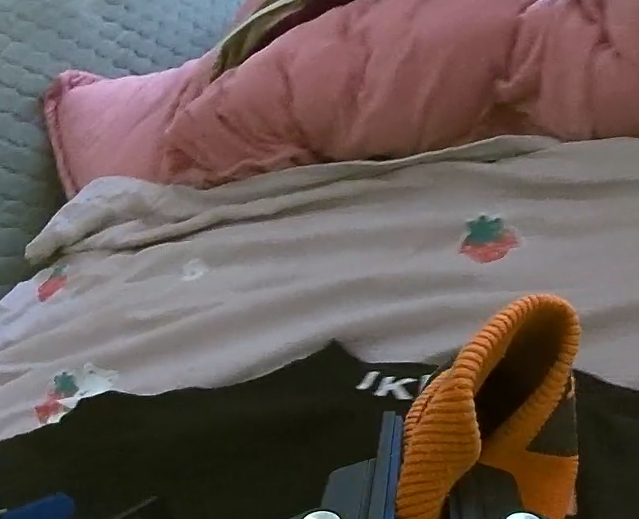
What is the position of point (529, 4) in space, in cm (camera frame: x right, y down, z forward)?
(20.2, -27.3, 42.6)

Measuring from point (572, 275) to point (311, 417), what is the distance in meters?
0.213

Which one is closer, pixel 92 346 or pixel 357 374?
pixel 357 374

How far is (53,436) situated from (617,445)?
1.432ft

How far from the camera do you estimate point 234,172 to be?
581 millimetres

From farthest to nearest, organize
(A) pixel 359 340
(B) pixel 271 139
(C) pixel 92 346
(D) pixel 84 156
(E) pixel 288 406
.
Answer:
1. (D) pixel 84 156
2. (B) pixel 271 139
3. (C) pixel 92 346
4. (A) pixel 359 340
5. (E) pixel 288 406

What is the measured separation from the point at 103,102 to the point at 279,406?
70.8cm

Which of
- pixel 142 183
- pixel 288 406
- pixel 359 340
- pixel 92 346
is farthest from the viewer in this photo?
pixel 142 183

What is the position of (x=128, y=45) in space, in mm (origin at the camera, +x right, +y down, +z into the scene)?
(-438, -470, 955)

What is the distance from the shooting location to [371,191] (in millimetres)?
506

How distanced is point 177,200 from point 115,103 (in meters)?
0.302

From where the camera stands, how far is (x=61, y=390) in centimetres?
43.7

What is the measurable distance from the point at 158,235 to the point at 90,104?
364mm

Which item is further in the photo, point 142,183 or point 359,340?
point 142,183

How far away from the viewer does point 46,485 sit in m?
0.331

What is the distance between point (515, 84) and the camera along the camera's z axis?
17.04 inches

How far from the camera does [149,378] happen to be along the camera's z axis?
40.6cm

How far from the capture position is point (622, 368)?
0.253 metres

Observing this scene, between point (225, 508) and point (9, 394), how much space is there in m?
0.359

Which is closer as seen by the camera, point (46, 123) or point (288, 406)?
point (288, 406)

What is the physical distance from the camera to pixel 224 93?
562 mm

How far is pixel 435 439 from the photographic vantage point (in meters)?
0.087

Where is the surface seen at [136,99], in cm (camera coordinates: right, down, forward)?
(-33.2, -28.2, 79.3)
